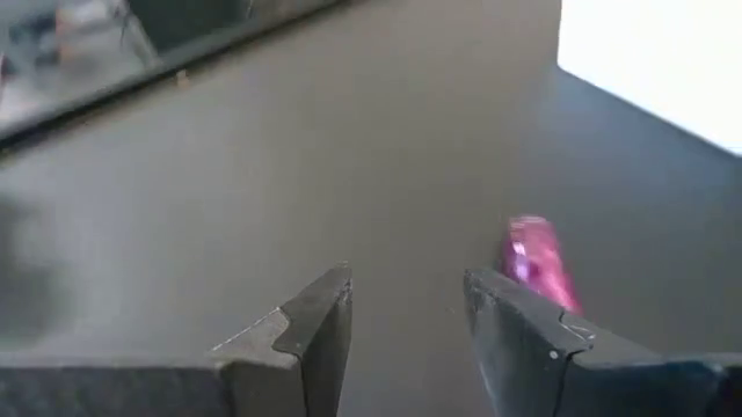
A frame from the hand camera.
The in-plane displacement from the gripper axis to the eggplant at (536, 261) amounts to 6.5 centimeters to the right and 2.6 centimeters down.
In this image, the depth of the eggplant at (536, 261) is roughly 17.5 centimeters.
